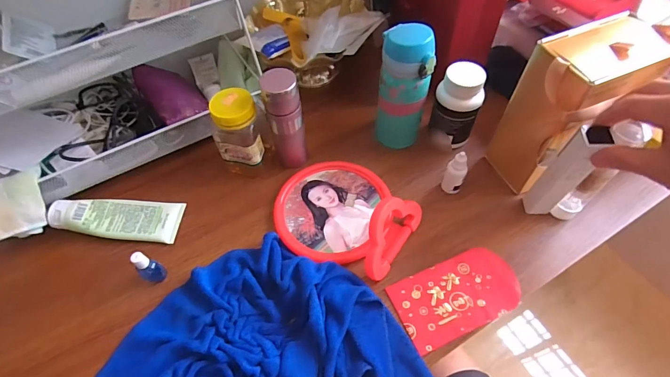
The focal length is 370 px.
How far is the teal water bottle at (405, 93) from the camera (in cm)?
48.2
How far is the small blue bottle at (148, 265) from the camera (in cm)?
41.9
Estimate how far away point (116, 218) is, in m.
0.46
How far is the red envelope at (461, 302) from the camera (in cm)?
41.5
